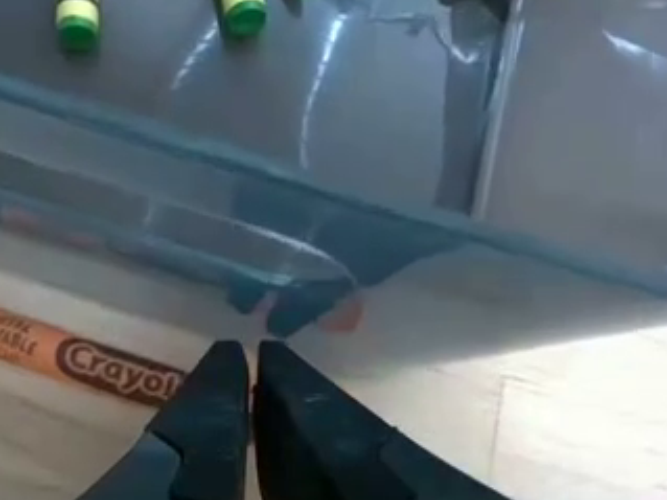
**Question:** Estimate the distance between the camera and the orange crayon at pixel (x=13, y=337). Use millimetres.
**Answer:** 116 millimetres

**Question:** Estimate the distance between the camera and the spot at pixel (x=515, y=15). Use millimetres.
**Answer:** 170 millimetres

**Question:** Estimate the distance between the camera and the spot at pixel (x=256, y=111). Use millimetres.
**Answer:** 147 millimetres

